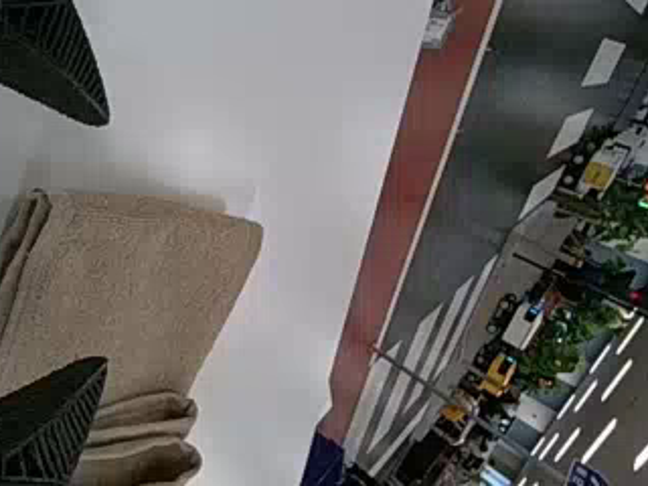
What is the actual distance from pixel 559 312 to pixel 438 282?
6103mm

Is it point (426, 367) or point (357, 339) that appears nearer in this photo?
point (357, 339)

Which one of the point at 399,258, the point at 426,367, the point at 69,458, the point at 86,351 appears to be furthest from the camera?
the point at 426,367

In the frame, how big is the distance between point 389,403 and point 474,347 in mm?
3173

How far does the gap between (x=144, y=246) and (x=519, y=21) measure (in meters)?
3.359

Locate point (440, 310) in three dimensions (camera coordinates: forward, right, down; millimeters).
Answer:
(4761, 1216, 717)

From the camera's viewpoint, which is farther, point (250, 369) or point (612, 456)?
point (612, 456)

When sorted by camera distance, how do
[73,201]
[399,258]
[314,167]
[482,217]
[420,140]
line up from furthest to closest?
[482,217] > [399,258] > [420,140] > [314,167] > [73,201]

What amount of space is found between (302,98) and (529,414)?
10.649 metres

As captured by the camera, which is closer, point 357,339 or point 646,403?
point 357,339

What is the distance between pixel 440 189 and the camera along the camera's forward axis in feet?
10.423

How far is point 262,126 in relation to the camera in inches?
12.96

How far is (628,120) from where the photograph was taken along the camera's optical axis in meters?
9.221

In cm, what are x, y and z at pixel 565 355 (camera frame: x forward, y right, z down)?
(886.0, 464.5, 217.3)

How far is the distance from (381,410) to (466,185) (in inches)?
104.20

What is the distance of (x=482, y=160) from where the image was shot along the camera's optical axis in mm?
3648

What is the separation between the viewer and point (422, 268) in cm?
363.2

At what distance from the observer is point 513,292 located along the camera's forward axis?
25.994 feet

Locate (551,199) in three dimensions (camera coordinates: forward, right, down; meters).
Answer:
(7.241, 3.582, -0.692)

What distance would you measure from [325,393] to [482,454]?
8.932 meters

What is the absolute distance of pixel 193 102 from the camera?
10.69 inches

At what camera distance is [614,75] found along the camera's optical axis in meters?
6.672

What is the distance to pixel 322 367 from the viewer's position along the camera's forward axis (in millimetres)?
647
